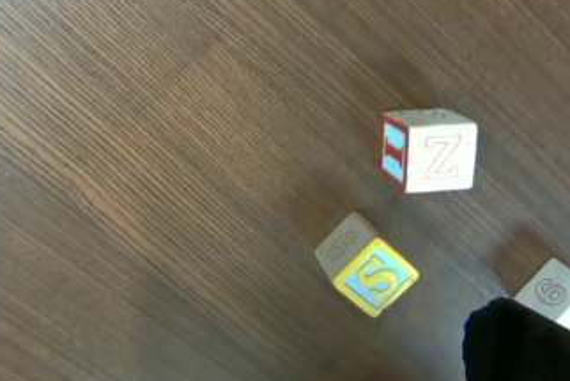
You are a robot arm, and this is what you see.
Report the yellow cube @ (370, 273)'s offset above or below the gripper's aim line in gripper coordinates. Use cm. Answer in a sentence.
The gripper's vertical error to the yellow cube @ (370, 273), expressed in its own frame, is 9.8 centimetres down.

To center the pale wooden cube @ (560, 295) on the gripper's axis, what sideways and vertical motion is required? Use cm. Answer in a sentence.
Aligning the claw with the pale wooden cube @ (560, 295) in gripper coordinates takes 17.2 centimetres right and 12.2 centimetres down.

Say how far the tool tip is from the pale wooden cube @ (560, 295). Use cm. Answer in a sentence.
The straight-line distance between the gripper tips and the pale wooden cube @ (560, 295) is 25.4 centimetres.

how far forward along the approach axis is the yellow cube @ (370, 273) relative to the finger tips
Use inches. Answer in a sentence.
In the gripper's forward direction, the gap from the tips to the yellow cube @ (370, 273) measures 5.1 inches.

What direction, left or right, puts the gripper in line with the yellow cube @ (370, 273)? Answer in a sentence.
To bring the tool in line with the yellow cube @ (370, 273), nudge it right.

